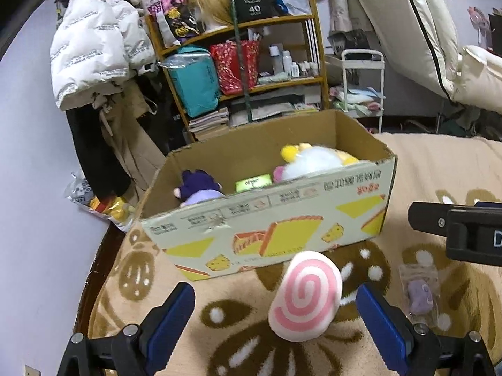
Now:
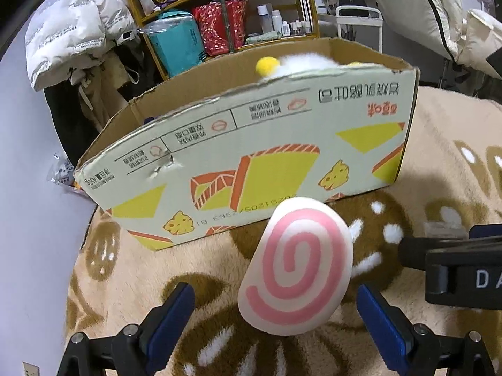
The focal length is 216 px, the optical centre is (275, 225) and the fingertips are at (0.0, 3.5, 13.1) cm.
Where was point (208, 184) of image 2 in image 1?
[246, 238]
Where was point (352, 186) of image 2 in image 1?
[345, 239]
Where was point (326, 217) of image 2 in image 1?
[325, 265]
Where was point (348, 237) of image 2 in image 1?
[339, 279]
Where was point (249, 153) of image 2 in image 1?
[276, 221]
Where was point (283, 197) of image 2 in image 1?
[296, 248]
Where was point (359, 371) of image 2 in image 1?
[348, 370]
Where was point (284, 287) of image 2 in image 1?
[298, 308]
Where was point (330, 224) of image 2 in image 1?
[327, 270]
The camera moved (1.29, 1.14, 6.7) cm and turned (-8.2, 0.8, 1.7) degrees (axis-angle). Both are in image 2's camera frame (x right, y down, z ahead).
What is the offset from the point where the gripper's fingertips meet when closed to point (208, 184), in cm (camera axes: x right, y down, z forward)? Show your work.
In image 1: (246, 238)
Lens distortion: small
Without the rotation = (246, 238) rotated by (8.2, -0.8, -1.7) degrees = (243, 208)
Disparity in x = 243 - 208 = 35 px
Pixels from centre = 243 - 275 = -32 px
Depth = (focal length × move right - pixels from centre × move ahead) / disparity = (216 × 1.29 - (-32) × 6.7) / 35 = (278.64 - (-214.4)) / 35 = 493.04 / 35 = 14.1 cm
Right of the camera ≈ -4.6 cm
Down from the camera ≈ -2.8 cm
Offset = (right, down, depth) - fingertips = (-4.6, -2.8, 14.1) - (0.0, 3.5, 13.1) = (-4.6, -6.3, 1.0) cm
If I closed now, would that point be between the fingertips? no
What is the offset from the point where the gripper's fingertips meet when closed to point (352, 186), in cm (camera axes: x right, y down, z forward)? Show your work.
In image 1: (345, 239)
Lens distortion: too large to triangulate
Depth ≈ 16.3 cm
Right of the camera ≈ 6.1 cm
Down from the camera ≈ -3.1 cm
Offset = (right, down, depth) - fingertips = (6.1, -3.1, 16.3) - (0.0, 3.5, 13.1) = (6.1, -6.6, 3.2) cm
If I closed now, would that point be between the fingertips? no
